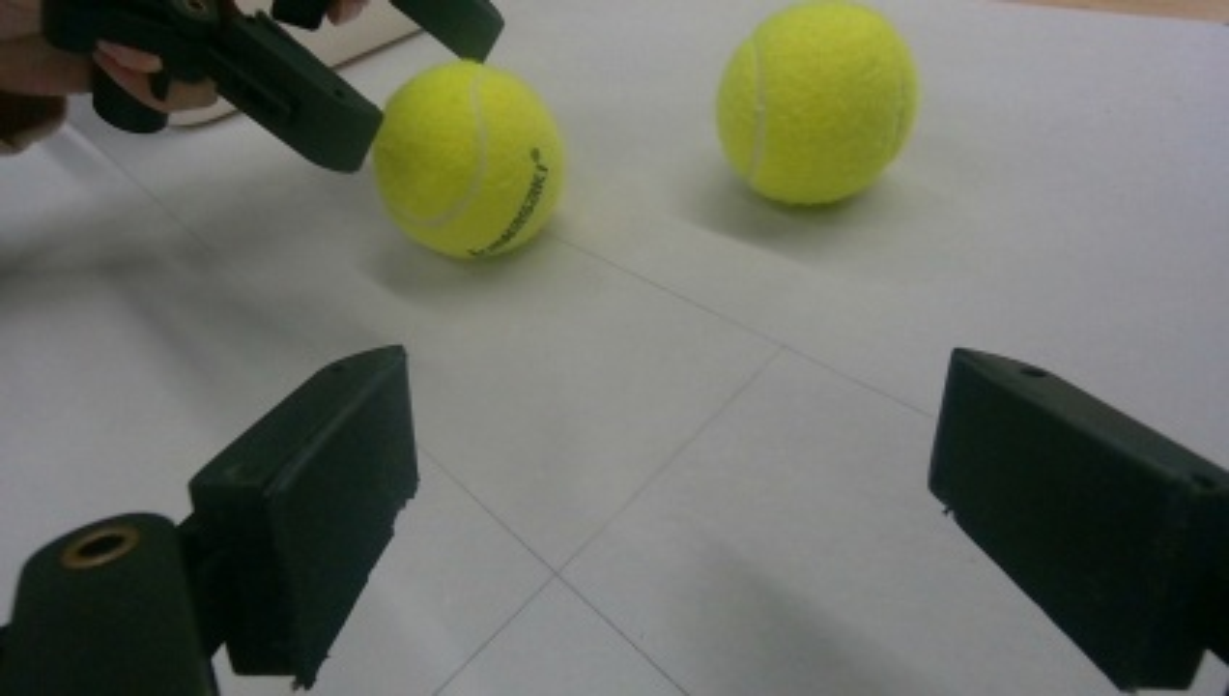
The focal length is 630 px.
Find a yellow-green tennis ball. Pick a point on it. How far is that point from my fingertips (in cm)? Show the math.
Where the fingertips would meet: at (663, 384), depth: about 11.2 cm
Yellow-green tennis ball: at (815, 94), depth: about 19.3 cm
Forward = object depth - fingertip depth = 19.3 - 11.2 = 8.1 cm
Right of the fingertips: about 5.3 cm
Down from the fingertips: about -8.4 cm
Straight-line distance = sqrt(forward^2 + right^2 + down^2) = sqrt(8.1^2 + 5.3^2 + (-8.4)^2) = 12.8 cm
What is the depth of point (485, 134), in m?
0.196
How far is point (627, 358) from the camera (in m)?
0.193
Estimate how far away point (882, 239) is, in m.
0.218
